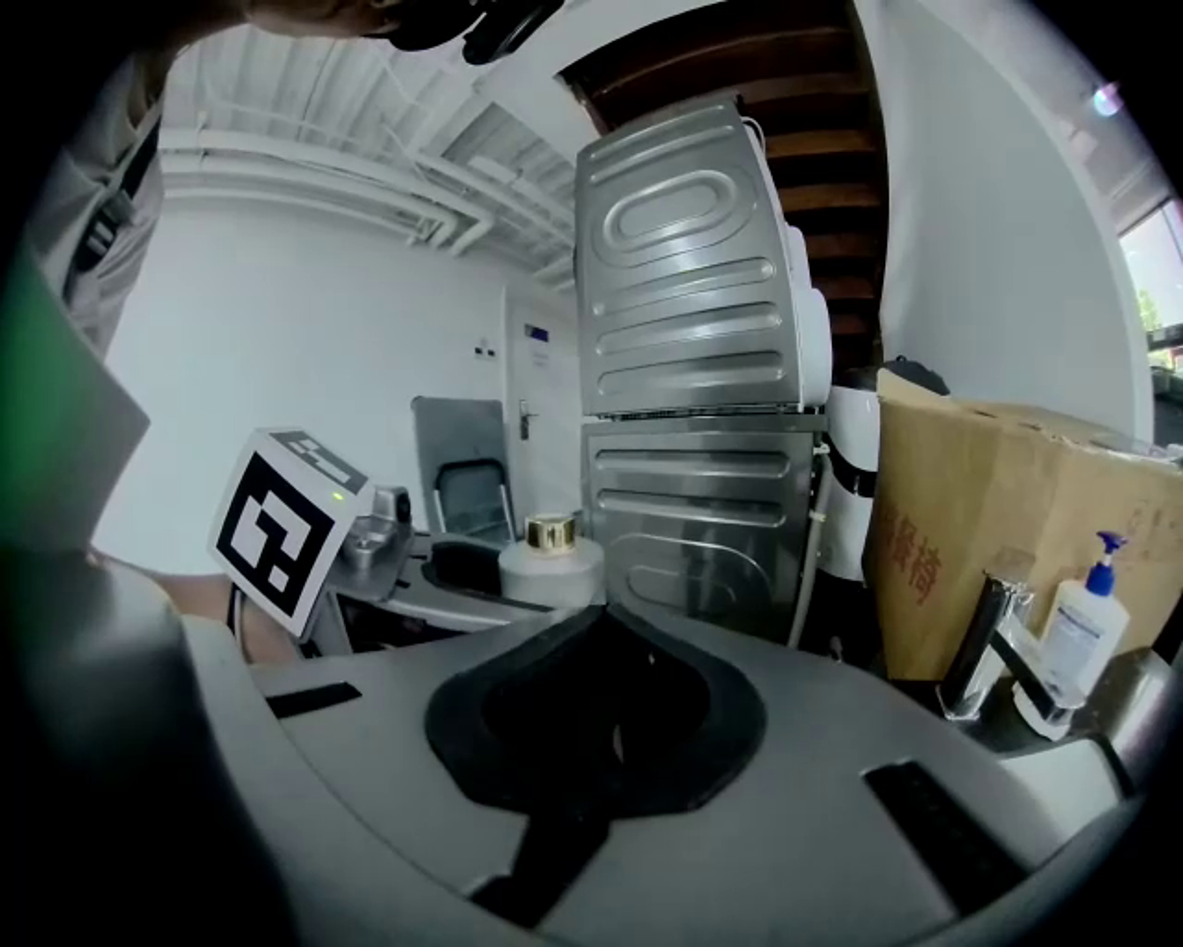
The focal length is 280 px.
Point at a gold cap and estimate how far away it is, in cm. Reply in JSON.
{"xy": [548, 533], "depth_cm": 16.0}
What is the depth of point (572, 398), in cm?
269.5
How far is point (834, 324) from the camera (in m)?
1.358
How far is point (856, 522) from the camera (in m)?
0.803
